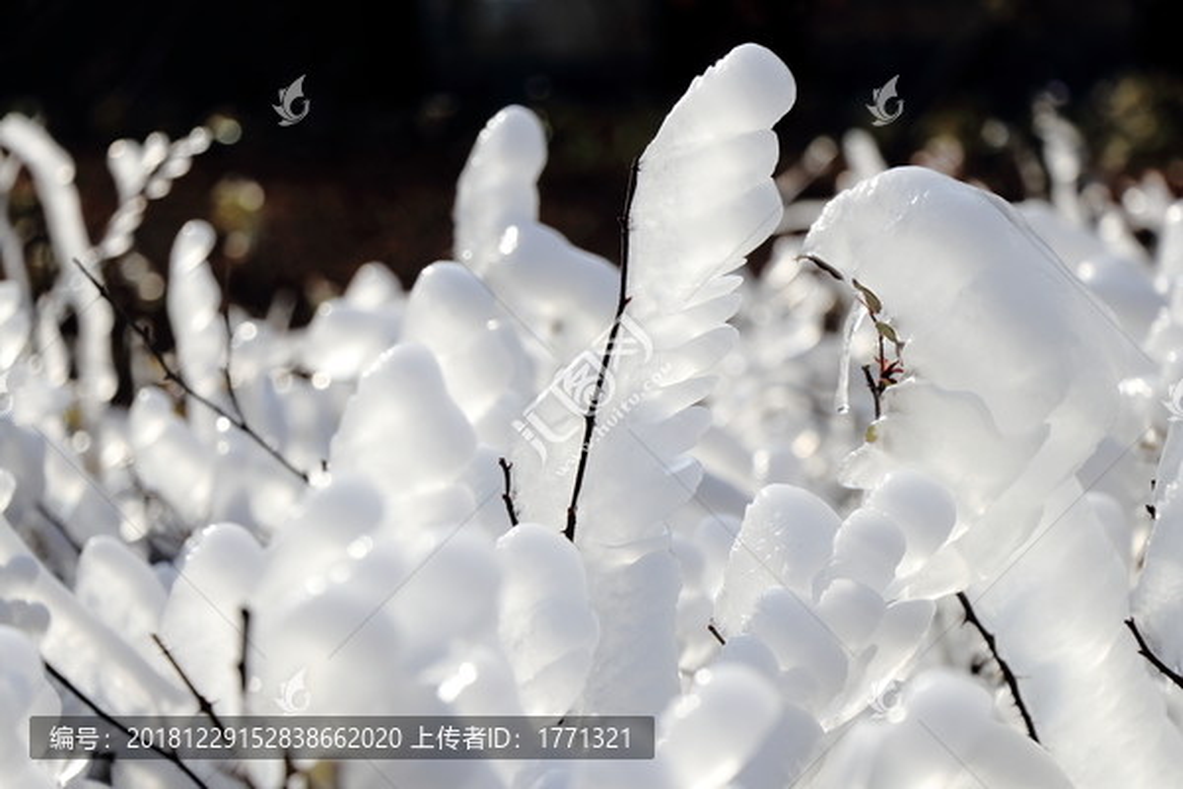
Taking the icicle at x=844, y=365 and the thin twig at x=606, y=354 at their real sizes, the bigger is the thin twig.
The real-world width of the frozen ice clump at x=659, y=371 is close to 1.8 inches.
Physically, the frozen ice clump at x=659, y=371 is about 8.9 inches in length.
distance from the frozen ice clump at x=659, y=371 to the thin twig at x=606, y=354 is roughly 1.0 inches
